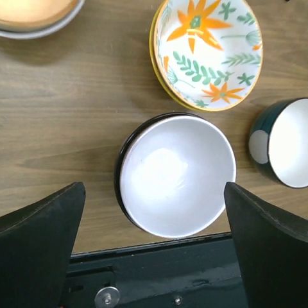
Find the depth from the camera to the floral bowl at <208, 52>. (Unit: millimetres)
285
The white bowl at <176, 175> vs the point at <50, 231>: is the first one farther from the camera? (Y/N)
Y
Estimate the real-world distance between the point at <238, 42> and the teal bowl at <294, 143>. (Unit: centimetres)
16.0
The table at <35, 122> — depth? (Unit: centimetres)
25.9
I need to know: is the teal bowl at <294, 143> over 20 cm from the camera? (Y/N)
Y
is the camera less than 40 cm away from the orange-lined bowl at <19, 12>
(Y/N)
Y
